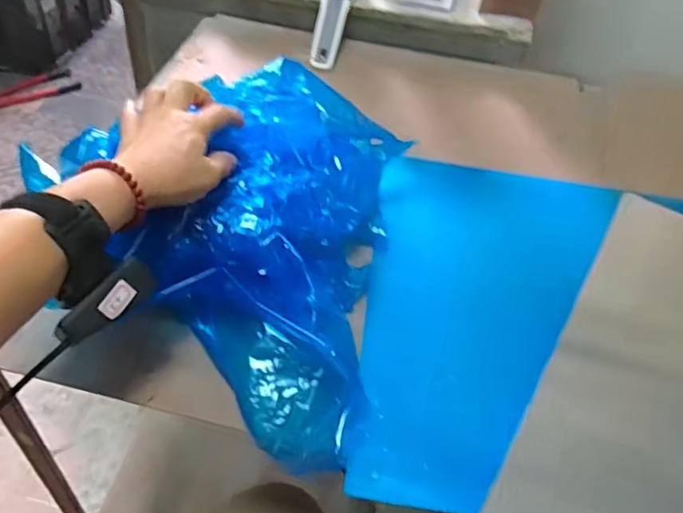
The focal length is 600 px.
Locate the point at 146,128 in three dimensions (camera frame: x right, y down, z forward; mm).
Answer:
(-153, -101, 462)

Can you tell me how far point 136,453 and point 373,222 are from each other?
0.581 m

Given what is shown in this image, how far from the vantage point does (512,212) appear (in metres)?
0.670

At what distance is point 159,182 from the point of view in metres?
0.412

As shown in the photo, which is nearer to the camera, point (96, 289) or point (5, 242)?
point (5, 242)

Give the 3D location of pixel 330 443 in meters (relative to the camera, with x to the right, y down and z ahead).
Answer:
(-0.007, 0.120, 0.380)

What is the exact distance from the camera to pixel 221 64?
81.0 centimetres

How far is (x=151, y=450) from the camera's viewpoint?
0.909 metres

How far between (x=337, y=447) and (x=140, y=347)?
0.620 ft

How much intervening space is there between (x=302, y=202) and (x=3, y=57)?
2036 millimetres

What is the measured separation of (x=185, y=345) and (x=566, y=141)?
1.727ft

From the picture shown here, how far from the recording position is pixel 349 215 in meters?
0.545

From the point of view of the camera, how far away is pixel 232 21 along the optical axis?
0.870 meters

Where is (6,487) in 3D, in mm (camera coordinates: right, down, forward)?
(-644, 443, 1111)

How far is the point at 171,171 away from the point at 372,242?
22.5 cm

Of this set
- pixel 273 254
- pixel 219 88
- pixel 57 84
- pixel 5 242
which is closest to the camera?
pixel 5 242

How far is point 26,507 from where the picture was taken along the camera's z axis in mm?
1093

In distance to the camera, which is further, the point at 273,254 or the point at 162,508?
the point at 162,508

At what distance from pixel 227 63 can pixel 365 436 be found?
572 millimetres

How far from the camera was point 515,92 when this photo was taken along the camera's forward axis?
79.1 centimetres

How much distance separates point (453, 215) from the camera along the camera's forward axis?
0.651 meters

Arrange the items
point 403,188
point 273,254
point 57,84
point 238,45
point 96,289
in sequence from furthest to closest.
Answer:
point 57,84 > point 238,45 > point 403,188 > point 273,254 > point 96,289

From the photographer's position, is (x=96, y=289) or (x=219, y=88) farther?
(x=219, y=88)
